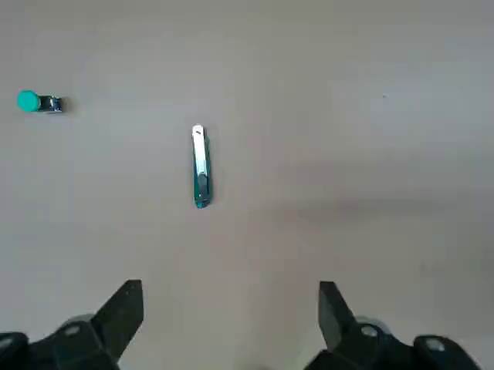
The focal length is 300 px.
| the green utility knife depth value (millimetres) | 625 |
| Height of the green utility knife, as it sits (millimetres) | 17 |
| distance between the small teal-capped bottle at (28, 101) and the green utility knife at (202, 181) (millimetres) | 354 |
